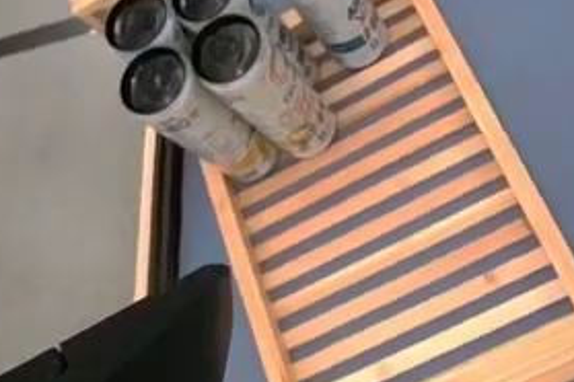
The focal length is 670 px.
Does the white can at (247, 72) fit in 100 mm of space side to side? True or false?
true
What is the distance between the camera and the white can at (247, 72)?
467 mm
